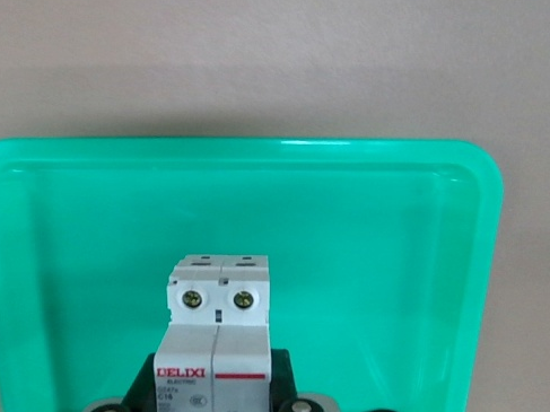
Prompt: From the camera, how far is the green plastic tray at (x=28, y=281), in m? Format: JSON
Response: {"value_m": 0.289}

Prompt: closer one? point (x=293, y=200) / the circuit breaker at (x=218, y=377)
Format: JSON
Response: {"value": "circuit breaker at (x=218, y=377)"}

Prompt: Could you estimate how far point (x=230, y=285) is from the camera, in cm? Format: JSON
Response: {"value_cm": 15.4}

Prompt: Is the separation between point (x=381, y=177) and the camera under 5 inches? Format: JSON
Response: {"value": false}

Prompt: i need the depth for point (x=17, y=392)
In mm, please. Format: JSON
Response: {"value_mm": 291}

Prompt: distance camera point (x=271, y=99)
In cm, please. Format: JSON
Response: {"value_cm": 28.2}

